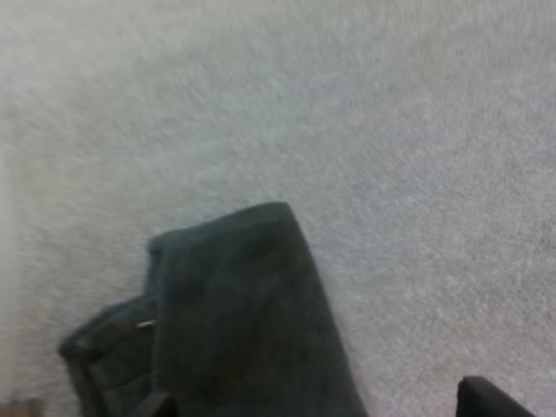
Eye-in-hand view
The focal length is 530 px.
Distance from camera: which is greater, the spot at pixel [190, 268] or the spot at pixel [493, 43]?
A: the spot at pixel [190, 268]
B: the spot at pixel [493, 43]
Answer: B: the spot at pixel [493, 43]
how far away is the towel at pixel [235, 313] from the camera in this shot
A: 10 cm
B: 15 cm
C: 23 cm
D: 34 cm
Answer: D: 34 cm
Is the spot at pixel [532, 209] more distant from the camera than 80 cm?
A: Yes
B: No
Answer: B: No
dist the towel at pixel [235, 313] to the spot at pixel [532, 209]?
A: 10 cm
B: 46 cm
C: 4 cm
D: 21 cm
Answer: D: 21 cm
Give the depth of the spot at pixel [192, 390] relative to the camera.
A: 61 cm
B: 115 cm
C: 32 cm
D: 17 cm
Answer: C: 32 cm
